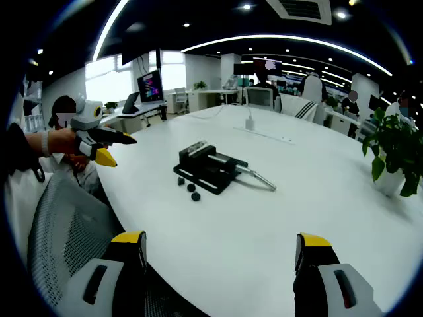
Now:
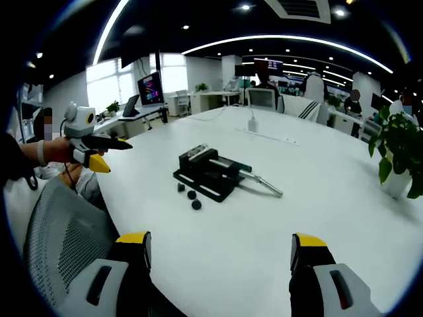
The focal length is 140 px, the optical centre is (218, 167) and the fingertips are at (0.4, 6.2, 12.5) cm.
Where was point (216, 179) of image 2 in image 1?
[214, 173]
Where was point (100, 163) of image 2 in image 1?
[107, 157]
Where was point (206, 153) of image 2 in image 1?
[205, 149]
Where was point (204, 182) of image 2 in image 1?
[203, 176]
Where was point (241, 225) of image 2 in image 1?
[237, 216]
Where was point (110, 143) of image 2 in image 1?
[115, 137]
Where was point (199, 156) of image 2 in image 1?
[199, 152]
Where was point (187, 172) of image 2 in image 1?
[186, 166]
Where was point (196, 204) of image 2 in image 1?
[196, 196]
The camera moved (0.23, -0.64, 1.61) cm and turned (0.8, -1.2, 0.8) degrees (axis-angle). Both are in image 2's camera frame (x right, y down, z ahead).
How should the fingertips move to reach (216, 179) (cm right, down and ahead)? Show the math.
In image 1: (214, 173)
Lens distortion: small
With the camera's turn undone = (214, 173) rotated by (-0.8, 1.2, -0.8) degrees = (217, 175)
Parallax in y = 175 - 179 = -4 px, too small to triangulate
Depth by eye ≈ 28.0 cm
Right of the camera = (x - centre x) * depth / focal length = (216 - 218) * 28.0 / 140 = -0.4 cm
Down from the camera = (y - centre y) * depth / focal length = (179 - 167) * 28.0 / 140 = 2.4 cm
Offset = (right, down, depth) - fingertips = (-0.4, 2.4, 28.0) - (0.4, 6.2, 12.5) = (-0.8, -3.8, 15.5) cm
Between the fingers? no
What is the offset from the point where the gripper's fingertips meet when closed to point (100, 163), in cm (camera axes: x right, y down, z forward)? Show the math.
In image 1: (107, 157)
Lens distortion: too large to triangulate
Depth by eye ≈ 16.3 cm
Right of the camera ≈ -18.4 cm
Down from the camera ≈ -0.6 cm
Offset = (right, down, depth) - fingertips = (-18.4, -0.6, 16.3) - (0.4, 6.2, 12.5) = (-18.8, -6.8, 3.8) cm
Between the fingers? no
